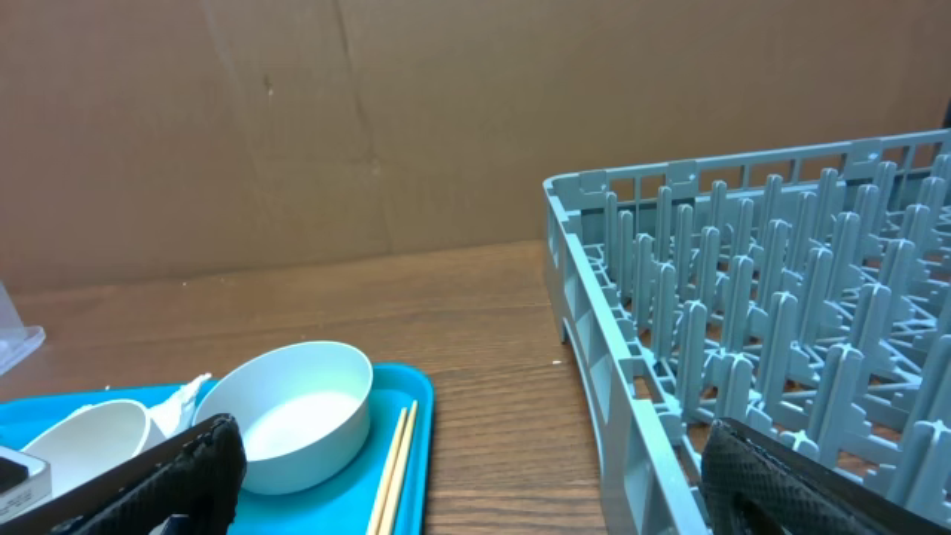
Operator: Imagine arms parked at each side of the frame. Which arm, left or right, would need to stretch more to reach the grey dish rack at (748, 281)?
Robot: left
Operator: Would turning the camera left swing it away from or toward the bowl at (294, 393)?
Robot: toward
Operator: Which side of centre, left or right, is the only one the part of the grey dish rack at (748, 281) is present in?
Robot: right
